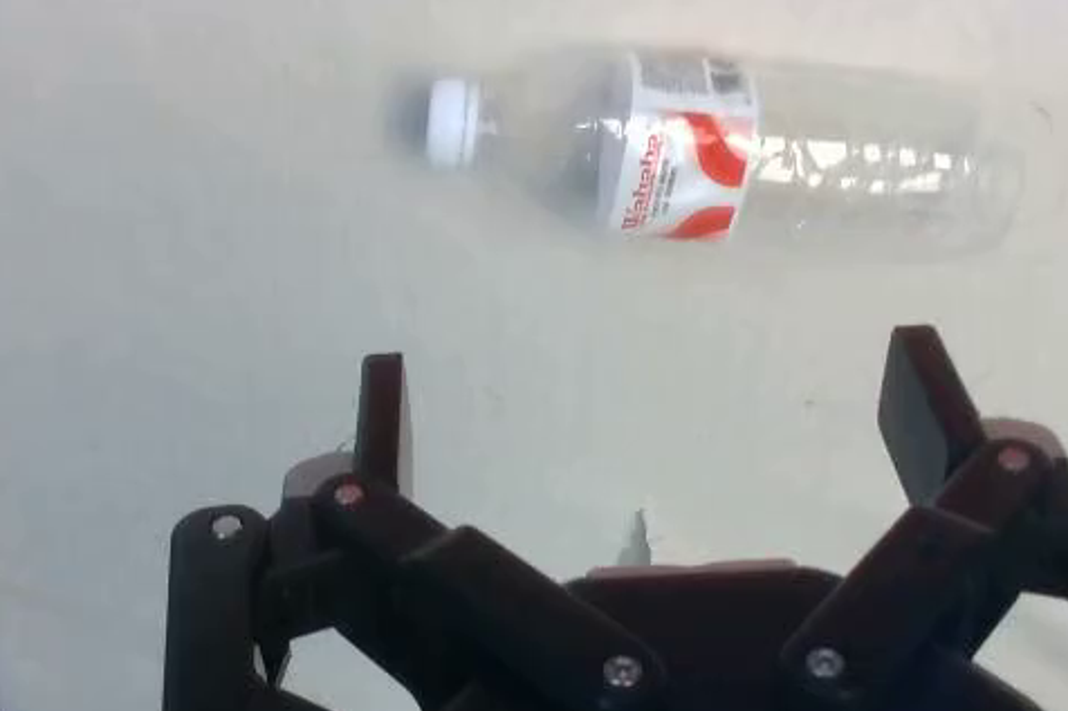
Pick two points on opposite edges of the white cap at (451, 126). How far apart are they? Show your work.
True size ≈ 3.2 cm
Opposite edges: (448, 167), (456, 78)
Size in the image = sqrt((456 - 448)^2 + (167 - 78)^2) = 89 px
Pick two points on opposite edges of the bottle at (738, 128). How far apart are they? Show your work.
True size ≈ 6.7 cm
Opposite edges: (728, 237), (744, 65)
Size in the image = sqrt((744 - 728)^2 + (237 - 65)^2) = 173 px
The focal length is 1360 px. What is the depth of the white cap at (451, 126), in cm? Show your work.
Distance = focal length * true size / size in the image = 1360 * 3.2 / 89 = 48.9 cm
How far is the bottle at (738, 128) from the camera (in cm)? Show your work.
Distance = focal length * true size / size in the image = 1360 * 6.7 / 173 = 52.7 cm
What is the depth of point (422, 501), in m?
0.702
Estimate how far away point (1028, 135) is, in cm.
56.8
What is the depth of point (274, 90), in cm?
55.2
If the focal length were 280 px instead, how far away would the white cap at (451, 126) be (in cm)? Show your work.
Distance = focal length * true size / size in the image = 280 * 3.2 / 89 = 10.1 cm
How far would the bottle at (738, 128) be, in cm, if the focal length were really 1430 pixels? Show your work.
Distance = focal length * true size / size in the image = 1430 * 6.7 / 173 = 55.4 cm
